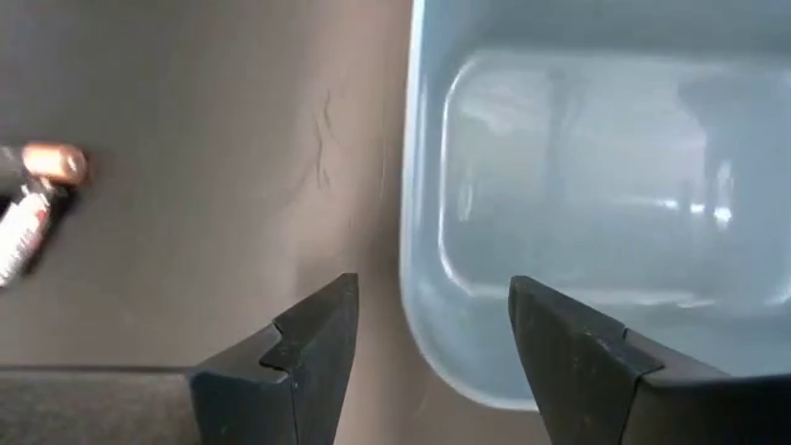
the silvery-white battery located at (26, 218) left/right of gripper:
left
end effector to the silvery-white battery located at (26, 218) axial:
7 centimeters
